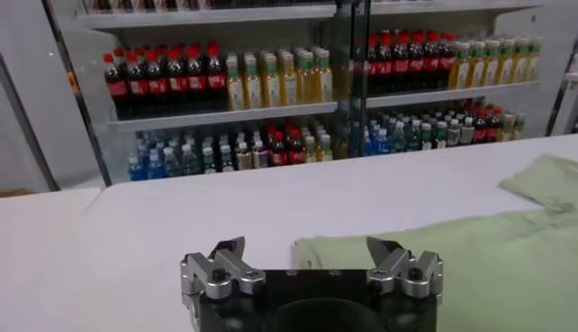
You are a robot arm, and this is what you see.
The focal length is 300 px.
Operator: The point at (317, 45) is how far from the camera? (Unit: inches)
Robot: 54.8 inches
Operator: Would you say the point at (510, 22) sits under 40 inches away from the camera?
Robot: no
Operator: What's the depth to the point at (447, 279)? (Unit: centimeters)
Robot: 29.9 centimeters
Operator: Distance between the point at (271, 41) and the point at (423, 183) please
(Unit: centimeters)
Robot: 114.8 centimeters
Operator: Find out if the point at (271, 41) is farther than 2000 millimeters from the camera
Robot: no
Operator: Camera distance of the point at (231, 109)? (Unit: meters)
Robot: 1.176 meters
